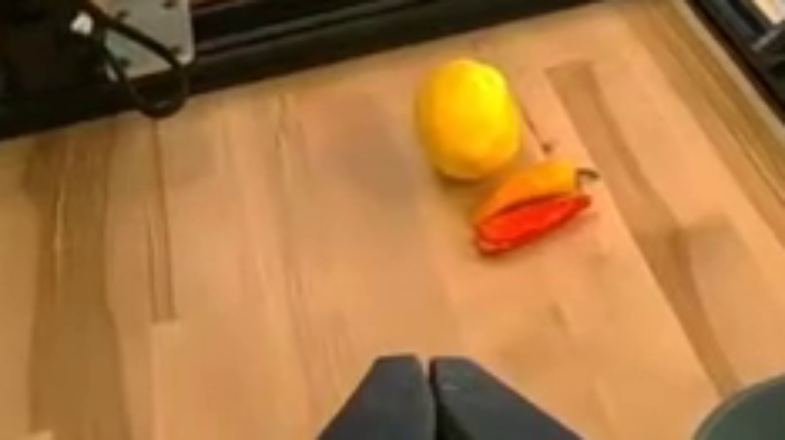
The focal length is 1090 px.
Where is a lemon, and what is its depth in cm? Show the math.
Position in the image: (464, 99)
Endpoints: (467, 62), (467, 179)
Span in pixels = 179 - 62 = 117 px
True span ≈ 5.7 cm
Depth = focal length · true span / span in pixels = 1090 · 5.7 / 117 = 53.1 cm
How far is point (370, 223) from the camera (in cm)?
52.7
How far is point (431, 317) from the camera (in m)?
0.476
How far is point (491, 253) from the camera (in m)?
0.498
